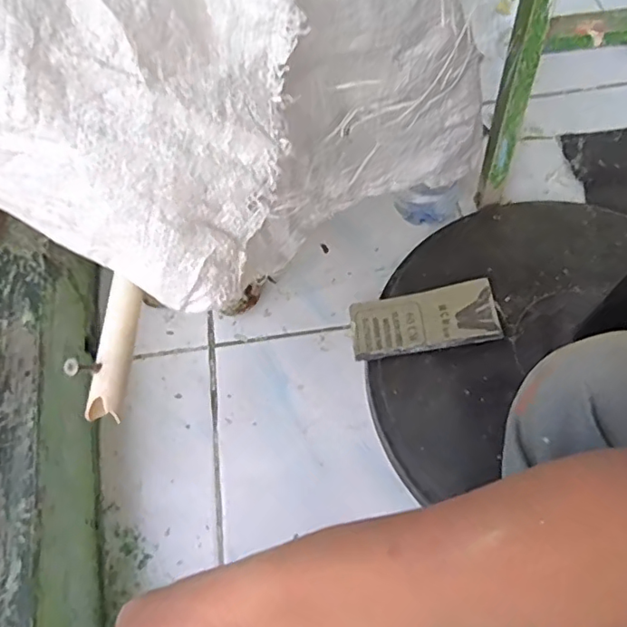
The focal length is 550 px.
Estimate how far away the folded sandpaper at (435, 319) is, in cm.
53.4
